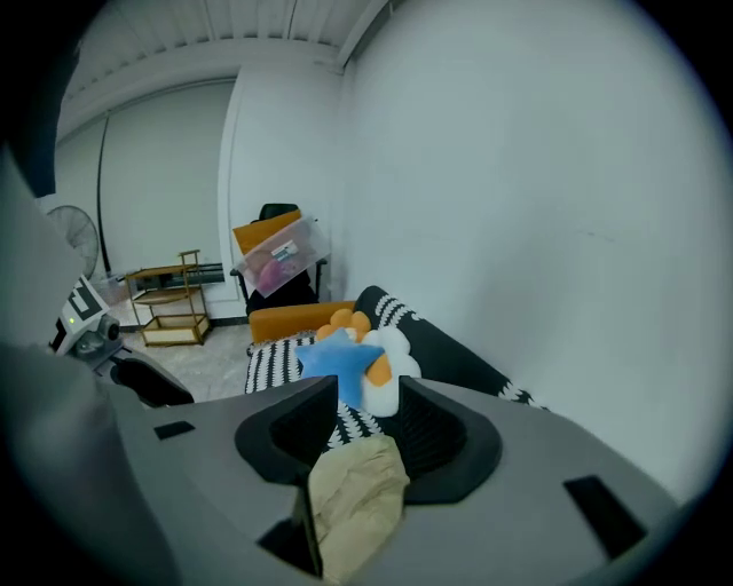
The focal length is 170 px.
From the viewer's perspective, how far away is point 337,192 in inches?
54.24

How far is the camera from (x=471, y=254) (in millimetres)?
430

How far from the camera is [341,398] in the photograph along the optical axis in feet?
1.57

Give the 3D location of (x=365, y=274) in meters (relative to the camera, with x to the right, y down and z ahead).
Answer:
(-0.016, -0.125, 1.079)

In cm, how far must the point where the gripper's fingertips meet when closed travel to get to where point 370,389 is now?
51.2

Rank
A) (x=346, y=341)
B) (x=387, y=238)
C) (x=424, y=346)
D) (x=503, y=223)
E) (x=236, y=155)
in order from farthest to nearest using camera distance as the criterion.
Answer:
(x=236, y=155) > (x=387, y=238) > (x=346, y=341) > (x=424, y=346) > (x=503, y=223)

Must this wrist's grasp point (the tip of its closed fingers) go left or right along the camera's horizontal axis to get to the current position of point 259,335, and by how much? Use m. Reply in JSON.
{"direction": "left", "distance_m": 0.540}

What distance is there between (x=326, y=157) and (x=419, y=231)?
1303 millimetres

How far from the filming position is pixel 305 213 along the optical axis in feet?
4.56

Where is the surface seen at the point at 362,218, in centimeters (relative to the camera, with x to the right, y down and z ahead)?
(-3.8, -48.7, 105.4)

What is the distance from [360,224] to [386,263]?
0.42 metres

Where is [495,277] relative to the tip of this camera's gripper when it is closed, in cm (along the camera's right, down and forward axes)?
(32.2, -9.4, 26.7)

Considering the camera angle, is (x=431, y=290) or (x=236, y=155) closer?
(x=431, y=290)

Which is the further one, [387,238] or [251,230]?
[251,230]

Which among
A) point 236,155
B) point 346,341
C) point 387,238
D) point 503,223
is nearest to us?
point 503,223

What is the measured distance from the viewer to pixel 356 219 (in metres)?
1.14

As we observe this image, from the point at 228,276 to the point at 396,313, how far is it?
1.54 metres

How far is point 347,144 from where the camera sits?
46.54 inches

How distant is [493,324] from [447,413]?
16.84 inches

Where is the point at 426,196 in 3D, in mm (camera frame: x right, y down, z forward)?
(206, -348, 551)

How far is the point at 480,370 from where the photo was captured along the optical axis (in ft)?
1.25

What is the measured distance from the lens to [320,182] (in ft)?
4.39

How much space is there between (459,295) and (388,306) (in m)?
0.33

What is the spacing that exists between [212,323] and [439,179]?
210.6cm

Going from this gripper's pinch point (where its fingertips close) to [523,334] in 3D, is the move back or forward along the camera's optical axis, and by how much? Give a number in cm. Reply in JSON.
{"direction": "forward", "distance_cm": 20.3}

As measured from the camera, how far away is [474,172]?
0.37m
